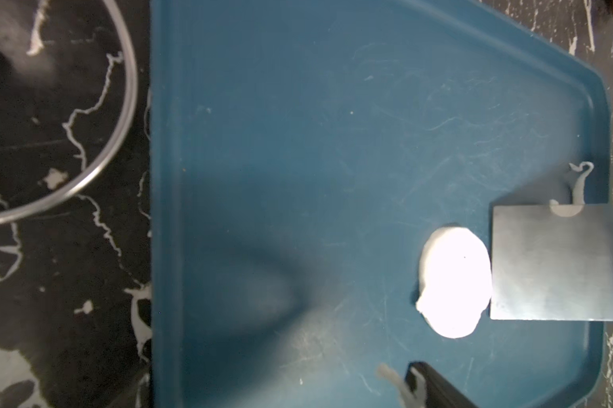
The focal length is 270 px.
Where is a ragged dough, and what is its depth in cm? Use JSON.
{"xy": [455, 262], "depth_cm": 15.6}
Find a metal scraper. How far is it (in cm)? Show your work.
Position in the image: (581, 264)
Opposite edges: (581, 205), (581, 320)
Span in the image = 320 - 205 = 115 px
True span ≈ 6.8 cm
Depth = focal length * true span / span in the image = 270 * 6.8 / 115 = 16.0 cm
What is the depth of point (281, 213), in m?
0.114
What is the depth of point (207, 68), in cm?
10.1
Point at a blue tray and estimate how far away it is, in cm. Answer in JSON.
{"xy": [352, 120], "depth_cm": 12.7}
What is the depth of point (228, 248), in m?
0.106
